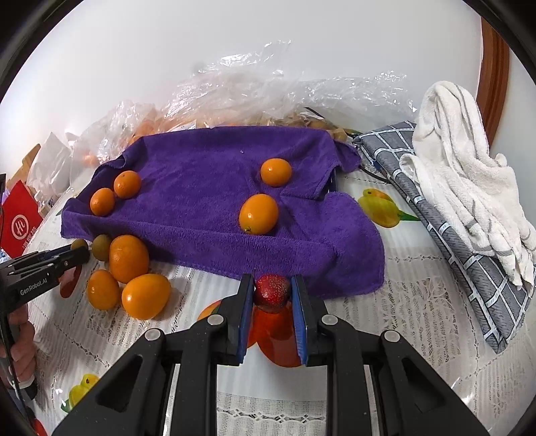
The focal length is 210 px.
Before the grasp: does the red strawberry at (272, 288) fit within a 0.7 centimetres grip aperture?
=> no
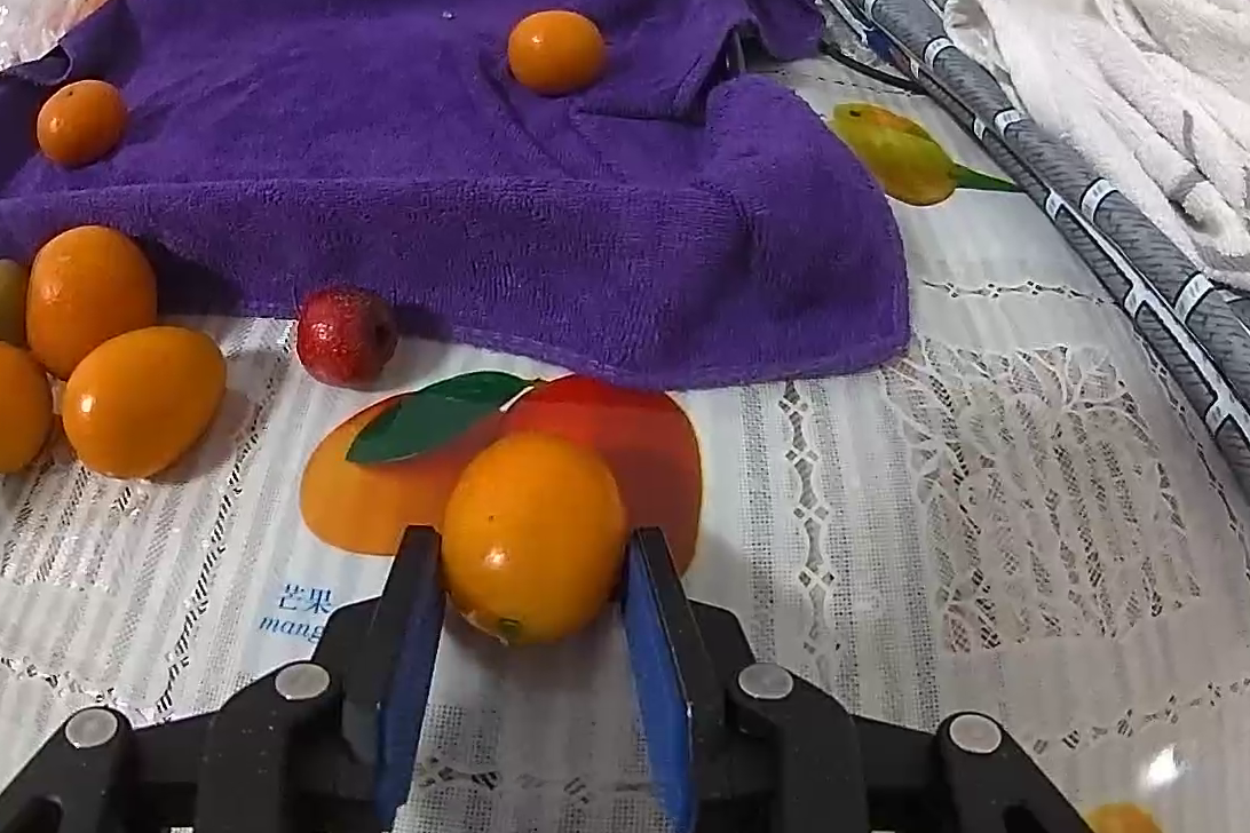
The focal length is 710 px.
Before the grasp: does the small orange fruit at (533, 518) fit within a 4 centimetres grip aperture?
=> yes
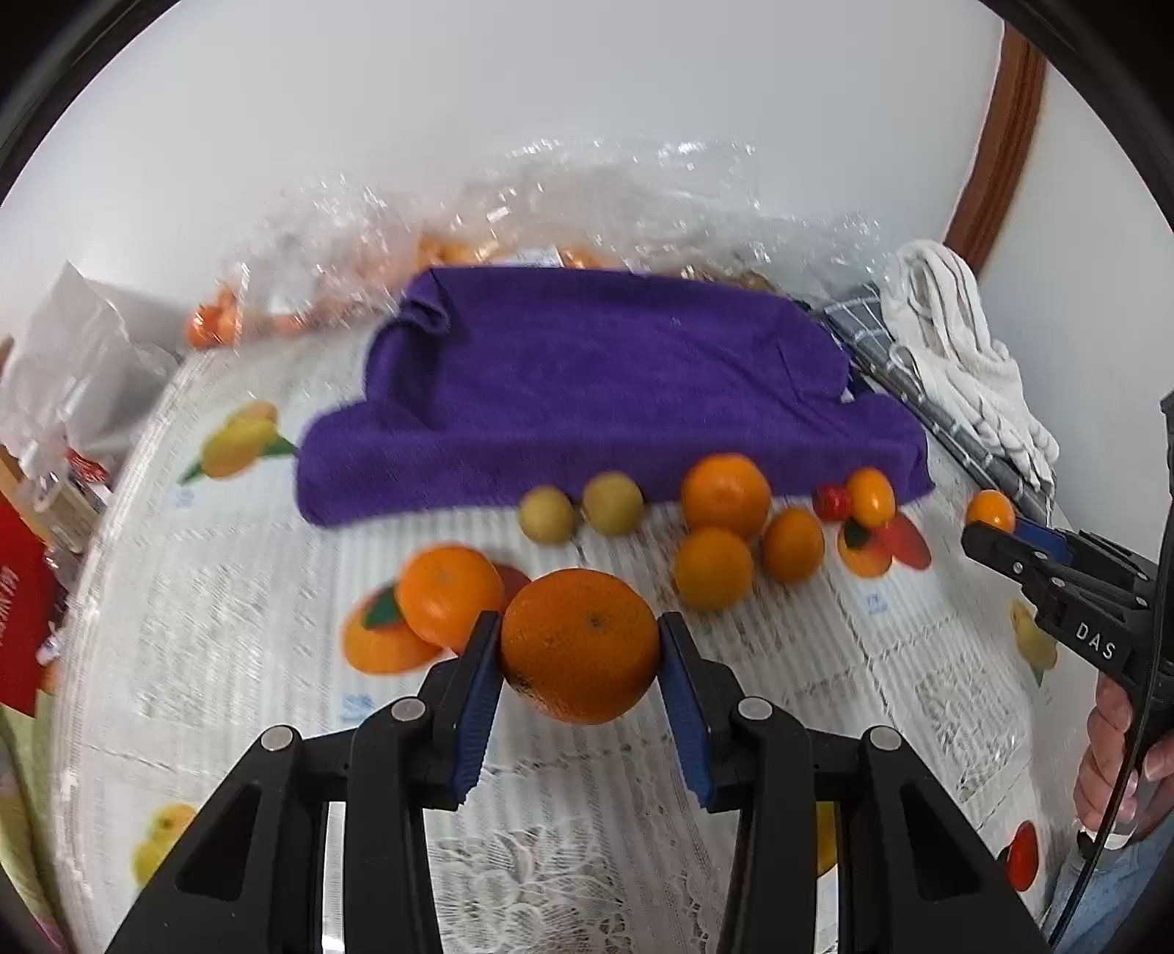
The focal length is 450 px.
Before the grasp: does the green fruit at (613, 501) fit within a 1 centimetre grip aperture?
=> no
